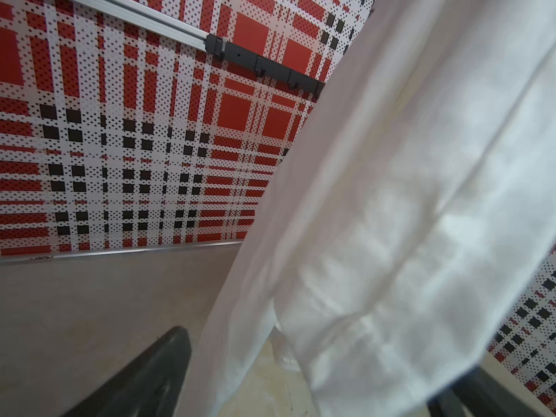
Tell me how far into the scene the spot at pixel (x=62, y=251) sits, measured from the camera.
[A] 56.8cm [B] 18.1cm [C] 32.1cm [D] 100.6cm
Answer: A
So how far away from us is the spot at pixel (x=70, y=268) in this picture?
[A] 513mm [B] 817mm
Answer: A
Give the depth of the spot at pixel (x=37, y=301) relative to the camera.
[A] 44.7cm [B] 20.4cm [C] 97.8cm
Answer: A
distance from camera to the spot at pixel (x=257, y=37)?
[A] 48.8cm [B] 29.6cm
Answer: A
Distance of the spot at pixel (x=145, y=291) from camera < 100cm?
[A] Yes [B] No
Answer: A
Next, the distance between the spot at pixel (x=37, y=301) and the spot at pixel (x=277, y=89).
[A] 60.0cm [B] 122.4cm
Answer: A
